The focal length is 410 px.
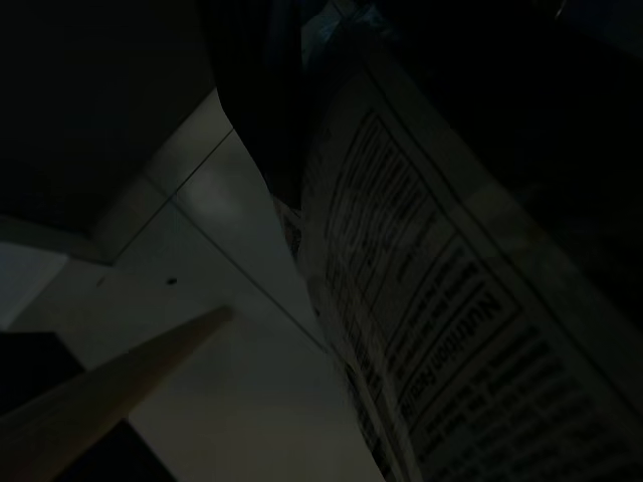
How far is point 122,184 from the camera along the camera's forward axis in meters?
0.83

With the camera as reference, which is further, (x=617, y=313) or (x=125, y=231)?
(x=125, y=231)

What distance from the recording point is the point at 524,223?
0.204 feet

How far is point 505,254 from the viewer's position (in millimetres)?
64

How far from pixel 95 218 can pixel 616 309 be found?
92.3 centimetres

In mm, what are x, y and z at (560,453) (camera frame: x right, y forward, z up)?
(36, 60, -32)

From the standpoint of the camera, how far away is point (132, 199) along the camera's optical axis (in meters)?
0.83

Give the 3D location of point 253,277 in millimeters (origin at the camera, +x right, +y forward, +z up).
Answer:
(-133, 798, -81)

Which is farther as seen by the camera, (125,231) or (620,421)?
(125,231)

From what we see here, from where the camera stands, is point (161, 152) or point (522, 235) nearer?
point (522, 235)

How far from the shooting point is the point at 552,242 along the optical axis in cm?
6.0

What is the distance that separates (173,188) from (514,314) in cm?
84.2

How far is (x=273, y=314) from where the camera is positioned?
78.4cm

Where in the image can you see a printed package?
(422, 332)

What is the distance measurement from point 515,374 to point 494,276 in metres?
0.02

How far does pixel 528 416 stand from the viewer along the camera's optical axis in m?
0.06

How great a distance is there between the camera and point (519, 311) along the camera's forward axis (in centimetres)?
6.3

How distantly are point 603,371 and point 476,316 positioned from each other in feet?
0.06
